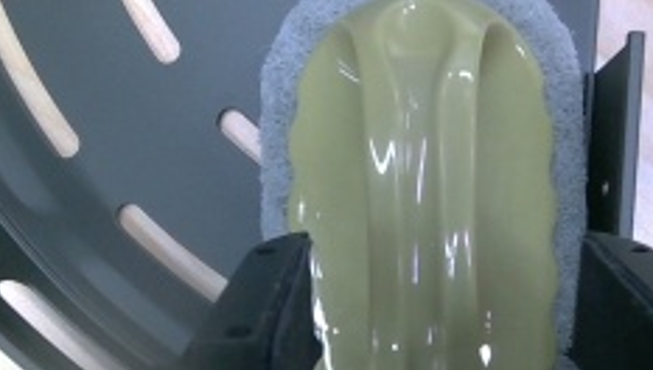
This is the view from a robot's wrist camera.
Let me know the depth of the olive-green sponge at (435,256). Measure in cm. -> The olive-green sponge at (435,256) sits about 10.2 centimetres away.
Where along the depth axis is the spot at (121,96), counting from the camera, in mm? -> The spot at (121,96) sits about 186 millimetres away.
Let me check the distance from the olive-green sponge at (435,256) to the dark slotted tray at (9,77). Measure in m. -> approx 0.148 metres
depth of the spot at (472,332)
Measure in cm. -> Estimated at 10.3 centimetres.
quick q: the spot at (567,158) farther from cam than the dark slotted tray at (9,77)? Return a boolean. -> false
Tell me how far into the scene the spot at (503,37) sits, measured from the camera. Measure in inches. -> Its depth is about 4.5 inches.
